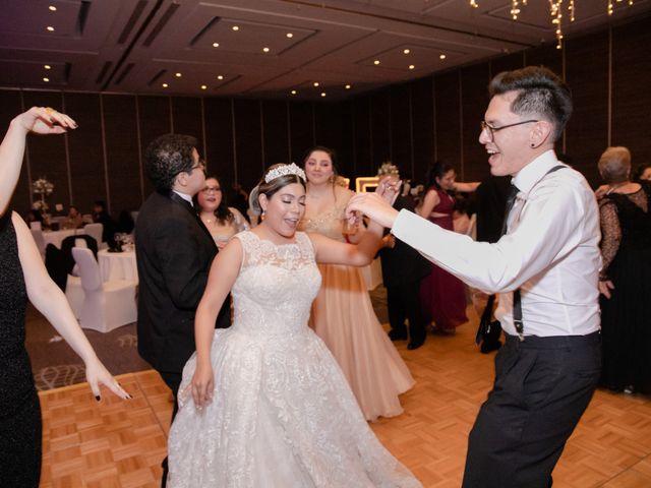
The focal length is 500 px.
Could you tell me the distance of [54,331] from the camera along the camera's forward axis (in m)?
5.79

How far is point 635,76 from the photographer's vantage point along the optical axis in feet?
25.0

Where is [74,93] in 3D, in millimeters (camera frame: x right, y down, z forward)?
(-5689, -3427, 11398)

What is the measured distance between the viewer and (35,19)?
6.46 meters

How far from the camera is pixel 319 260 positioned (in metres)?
2.52

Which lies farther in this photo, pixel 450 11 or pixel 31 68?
pixel 31 68

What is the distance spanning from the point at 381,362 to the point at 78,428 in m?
2.12

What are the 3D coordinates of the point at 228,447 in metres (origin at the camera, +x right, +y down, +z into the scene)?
(-0.38, 0.80, 1.97)

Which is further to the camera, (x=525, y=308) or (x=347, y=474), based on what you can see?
(x=347, y=474)

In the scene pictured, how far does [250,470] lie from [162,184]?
131 centimetres

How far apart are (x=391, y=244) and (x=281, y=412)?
1232 mm

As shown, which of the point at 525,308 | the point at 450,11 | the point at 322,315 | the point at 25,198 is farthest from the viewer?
the point at 25,198

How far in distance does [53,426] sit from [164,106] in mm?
10145

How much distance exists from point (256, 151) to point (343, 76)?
11.9 ft

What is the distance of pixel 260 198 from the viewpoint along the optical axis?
2312 mm

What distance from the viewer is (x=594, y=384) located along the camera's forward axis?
1.50 meters

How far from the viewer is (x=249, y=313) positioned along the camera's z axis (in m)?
2.19

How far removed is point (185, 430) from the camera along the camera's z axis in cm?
212

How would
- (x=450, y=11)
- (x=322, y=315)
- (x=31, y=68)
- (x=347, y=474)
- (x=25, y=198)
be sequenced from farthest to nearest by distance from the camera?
(x=25, y=198) > (x=31, y=68) > (x=450, y=11) > (x=322, y=315) > (x=347, y=474)

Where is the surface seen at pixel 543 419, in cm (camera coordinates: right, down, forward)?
(63, 51, 146)

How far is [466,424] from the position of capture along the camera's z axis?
3287 millimetres

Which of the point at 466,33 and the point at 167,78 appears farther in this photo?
the point at 167,78

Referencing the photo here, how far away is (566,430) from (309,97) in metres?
12.6
